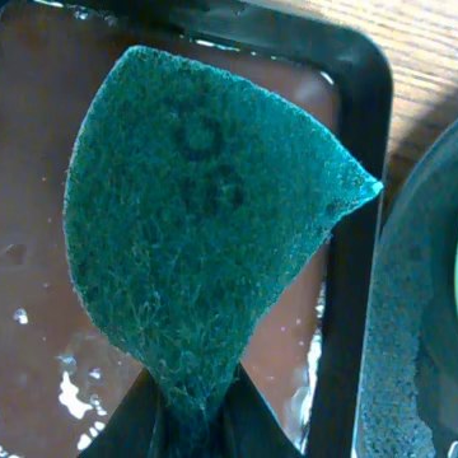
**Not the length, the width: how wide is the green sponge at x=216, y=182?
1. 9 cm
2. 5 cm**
2.

